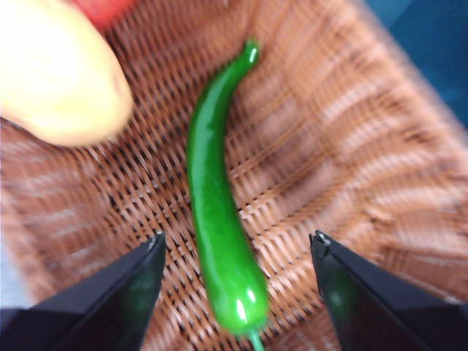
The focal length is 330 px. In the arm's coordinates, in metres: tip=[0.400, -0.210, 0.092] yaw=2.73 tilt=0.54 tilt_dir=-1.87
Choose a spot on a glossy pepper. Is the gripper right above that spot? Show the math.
Glossy pepper: pixel (232, 276)
Spot straight below the gripper: (244, 241)
Offset right in the image ≈ -0.006 m
Offset up in the image ≈ -0.017 m
Image right, in the arm's axes = (cos(yaw), sin(yaw)) = (cos(2.73), sin(2.73)) = (-0.916, 0.400)
Image up, in the arm's axes = (-sin(yaw), cos(yaw)) = (-0.400, -0.916)
Move = offset right × image right + offset up × image up = -0.006 × (-0.916, 0.400) + (-0.017) × (-0.400, -0.916) = (0.012, 0.013) m
New position = tip + move = (0.400, -0.210) + (0.012, 0.013) = (0.412, -0.197) m
Distance to move = √(0.012² + 0.013²) = 0.018 m
Lined up (within 0.02 m)? 0.018 < 0.02, so yes
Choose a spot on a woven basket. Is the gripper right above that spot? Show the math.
Woven basket: pixel (344, 148)
Spot straight below the gripper: (244, 241)
Offset right in the image ≈ 0.058 m
Offset up in the image ≈ 0.053 m
Image right, in the arm's axes = (cos(yaw), sin(yaw)) = (cos(2.73), sin(2.73)) = (-0.916, 0.400)
Image up, in the arm's axes = (-sin(yaw), cos(yaw)) = (-0.400, -0.916)
Move = offset right × image right + offset up × image up = 0.058 × (-0.916, 0.400) + 0.053 × (-0.400, -0.916) = (-0.074, -0.025) m
New position = tip + move = (0.400, -0.210) + (-0.074, -0.025) = (0.326, -0.235) m
Distance to move = √((-0.074)² + (-0.025)²) = 0.078 m
Lined up (within 0.02 m)? 0.078 ≥ 0.02, so no
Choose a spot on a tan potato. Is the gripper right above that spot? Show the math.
Tan potato: pixel (66, 91)
Spot straight below the gripper: (244, 241)
Offset right in the image ≈ -0.084 m
Offset up in the image ≈ 0.072 m
Image right, in the arm's axes = (cos(yaw), sin(yaw)) = (cos(2.73), sin(2.73)) = (-0.916, 0.400)
Image up, in the arm's axes = (-sin(yaw), cos(yaw)) = (-0.400, -0.916)
Move = offset right × image right + offset up × image up = -0.084 × (-0.916, 0.400) + 0.072 × (-0.400, -0.916) = (0.048, -0.100) m
New position = tip + move = (0.400, -0.210) + (0.048, -0.100) = (0.448, -0.310) m
Distance to move = √(0.048² + (-0.100)²) = 0.111 m
Lined up (within 0.02 m)? 0.111 ≥ 0.02, so no
